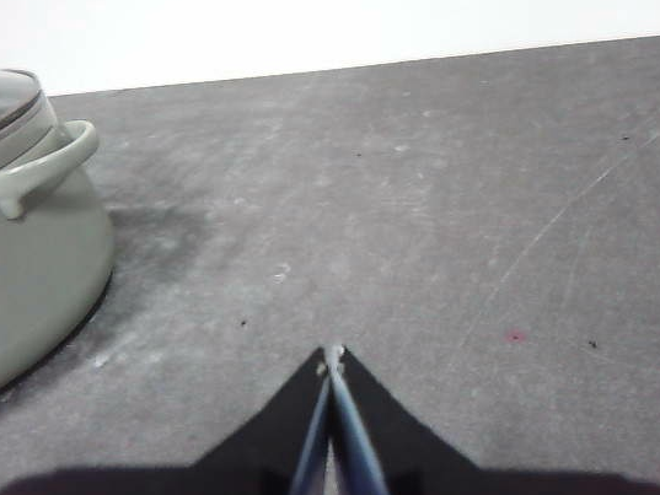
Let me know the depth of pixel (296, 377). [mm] It's about 108 mm away.
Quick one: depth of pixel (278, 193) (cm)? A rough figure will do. Close to 48 cm.
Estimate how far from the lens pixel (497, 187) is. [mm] The camera is 426 mm from pixel (497, 187).
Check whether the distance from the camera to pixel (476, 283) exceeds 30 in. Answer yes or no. No
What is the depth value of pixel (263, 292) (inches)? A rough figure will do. I'd say 14 in.
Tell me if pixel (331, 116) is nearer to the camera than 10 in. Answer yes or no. No
